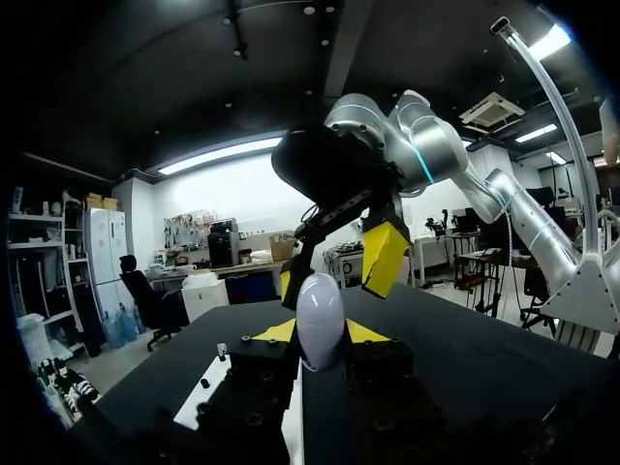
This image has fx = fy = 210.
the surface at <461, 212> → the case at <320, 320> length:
13.7 feet
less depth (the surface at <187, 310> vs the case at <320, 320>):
the case at <320, 320>
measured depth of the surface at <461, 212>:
10.7 feet
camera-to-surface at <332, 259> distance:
8.4 feet
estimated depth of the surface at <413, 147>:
0.9 feet
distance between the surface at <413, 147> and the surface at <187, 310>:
8.0 feet
